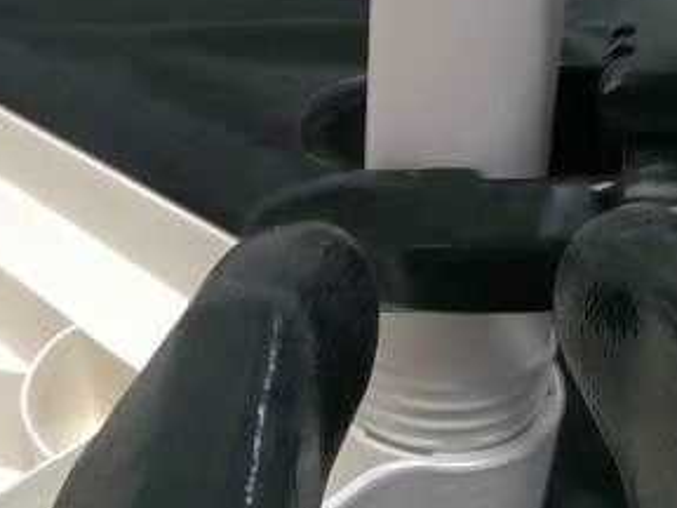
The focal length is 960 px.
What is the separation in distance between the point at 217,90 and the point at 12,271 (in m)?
0.178

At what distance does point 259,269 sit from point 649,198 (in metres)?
0.099

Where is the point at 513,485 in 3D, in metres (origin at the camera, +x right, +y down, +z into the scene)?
(0.038, 0.050, 0.210)

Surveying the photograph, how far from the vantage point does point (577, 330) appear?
9.8 cm

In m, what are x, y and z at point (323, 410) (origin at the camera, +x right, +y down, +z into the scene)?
(-0.001, 0.013, 0.079)

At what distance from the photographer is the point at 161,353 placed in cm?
7.4

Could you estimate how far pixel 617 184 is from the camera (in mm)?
166

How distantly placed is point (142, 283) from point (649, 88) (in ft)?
0.512

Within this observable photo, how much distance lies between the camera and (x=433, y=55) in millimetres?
169

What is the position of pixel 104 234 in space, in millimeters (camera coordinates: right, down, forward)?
(-68, -6, 284)

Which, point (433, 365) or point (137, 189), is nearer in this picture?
point (433, 365)

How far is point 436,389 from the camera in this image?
0.197m

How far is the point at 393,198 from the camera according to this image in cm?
16.8

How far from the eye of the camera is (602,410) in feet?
0.301

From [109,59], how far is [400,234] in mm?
326

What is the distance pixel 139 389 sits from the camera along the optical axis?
2.78 inches

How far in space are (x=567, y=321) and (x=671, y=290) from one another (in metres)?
0.025

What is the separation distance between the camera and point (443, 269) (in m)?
0.162
